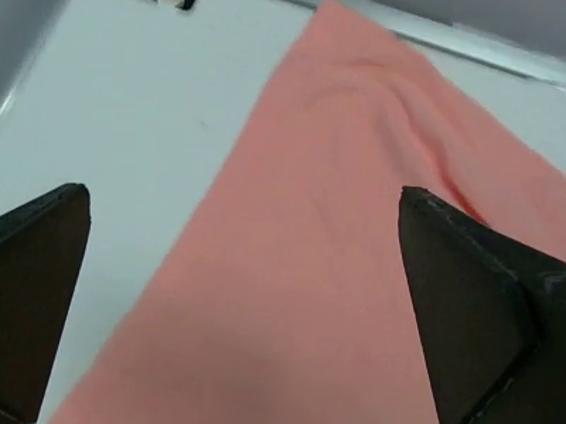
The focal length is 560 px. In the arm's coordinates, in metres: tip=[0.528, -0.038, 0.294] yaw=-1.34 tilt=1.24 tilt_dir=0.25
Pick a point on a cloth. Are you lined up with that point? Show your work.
Cloth: at (266, 351)
Where the gripper would land if lowered straight down: (279, 290)
Gap right in the picture ≈ -0.010 m
Gap up in the picture ≈ -0.042 m
Picture right, in the arm's axes = (cos(yaw), sin(yaw)) = (cos(-1.34), sin(-1.34)) = (0.229, -0.973)
Picture up, in the arm's axes = (-sin(yaw), cos(yaw)) = (0.973, 0.229)
Move = gap right · picture right + gap up · picture up = -0.010 · (0.229, -0.973) + (-0.042) · (0.973, 0.229) = (-0.043, 0.000) m
Target = tip + move = (0.528, -0.038) + (-0.043, 0.000) = (0.485, -0.038) m
Length of the move = √((-0.043)² + 0.000²) = 0.043 m
Lined up (within 0.02 m)? 0.043 ≥ 0.02, so no
